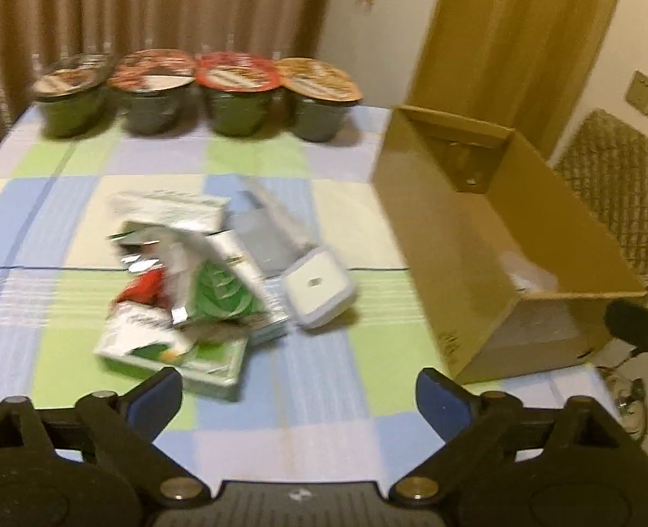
(1) Guess how far the open cardboard box seen at <421, 218> is from the lens.
Solution: 42.8 centimetres
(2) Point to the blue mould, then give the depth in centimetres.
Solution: no blue mould in this image
(3) Find a small white square lidded box. Give the pixel, then the depth in centimetres.
Solution: <319, 291>, 36.8 centimetres
